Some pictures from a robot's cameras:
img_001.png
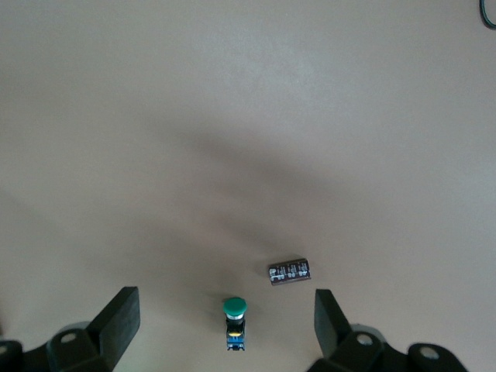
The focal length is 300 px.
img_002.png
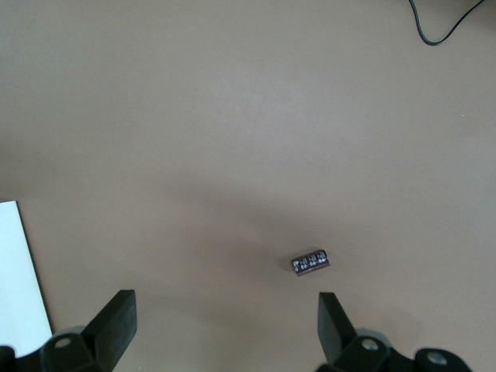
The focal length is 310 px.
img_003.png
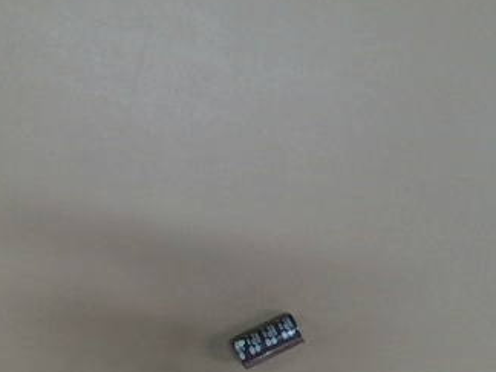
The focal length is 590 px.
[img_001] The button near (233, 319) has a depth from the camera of 47 cm.
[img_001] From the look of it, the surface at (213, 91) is 41 cm from the camera.
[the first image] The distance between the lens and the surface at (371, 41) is 39 cm.
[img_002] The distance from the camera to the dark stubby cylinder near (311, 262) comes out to 54 cm.
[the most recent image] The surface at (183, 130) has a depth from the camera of 54 cm.
